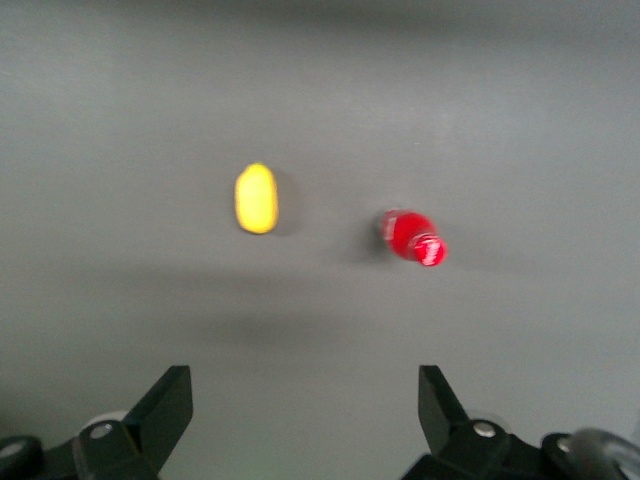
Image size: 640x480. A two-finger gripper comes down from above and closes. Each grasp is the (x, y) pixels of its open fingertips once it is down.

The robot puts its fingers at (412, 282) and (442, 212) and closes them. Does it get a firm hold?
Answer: Yes

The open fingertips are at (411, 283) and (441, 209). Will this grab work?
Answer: Yes

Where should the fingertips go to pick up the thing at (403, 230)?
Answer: [[406, 268], [432, 220]]

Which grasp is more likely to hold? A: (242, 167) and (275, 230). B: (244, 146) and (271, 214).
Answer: A

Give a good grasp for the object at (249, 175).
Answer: [[234, 197], [285, 199]]

